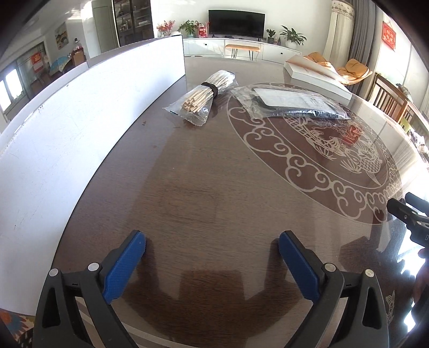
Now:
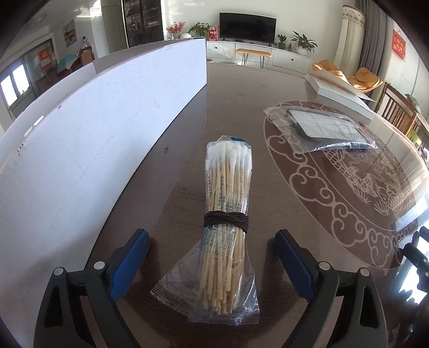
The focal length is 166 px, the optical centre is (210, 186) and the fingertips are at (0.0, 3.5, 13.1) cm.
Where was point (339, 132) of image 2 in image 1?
[303, 103]
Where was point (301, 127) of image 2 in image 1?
[262, 99]
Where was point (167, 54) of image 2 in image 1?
[146, 51]
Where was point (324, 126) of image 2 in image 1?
[287, 98]
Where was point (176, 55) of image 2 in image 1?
[154, 51]
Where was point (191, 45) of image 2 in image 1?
[169, 41]
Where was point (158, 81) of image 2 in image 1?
[138, 71]
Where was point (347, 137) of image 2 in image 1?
[312, 107]
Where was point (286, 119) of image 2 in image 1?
[249, 94]
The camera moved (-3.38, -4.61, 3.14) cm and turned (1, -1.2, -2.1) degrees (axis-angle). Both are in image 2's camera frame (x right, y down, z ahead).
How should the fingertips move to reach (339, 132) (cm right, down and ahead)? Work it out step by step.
Match in image 1: (303, 103)
Lens distortion: too large to triangulate
Estimated depth ≈ 18.8 cm
Right of the camera ≈ 19.9 cm
Down from the camera ≈ -8.4 cm
From the fingertips = (right, down, depth) − fingertips = (19.9, -8.4, 18.8) − (0.0, 3.5, 13.1) = (19.9, -11.9, 5.7) cm
Would closing now pinch that exact spot? no
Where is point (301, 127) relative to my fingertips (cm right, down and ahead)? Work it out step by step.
Match in image 1: (262, 99)
Lens distortion: too large to triangulate
Estimated depth ≈ 19.2 cm
Right of the camera ≈ 12.6 cm
Down from the camera ≈ -8.2 cm
From the fingertips = (right, down, depth) − fingertips = (12.6, -8.2, 19.2) − (0.0, 3.5, 13.1) = (12.6, -11.7, 6.1) cm
Would closing now pinch that exact spot? no
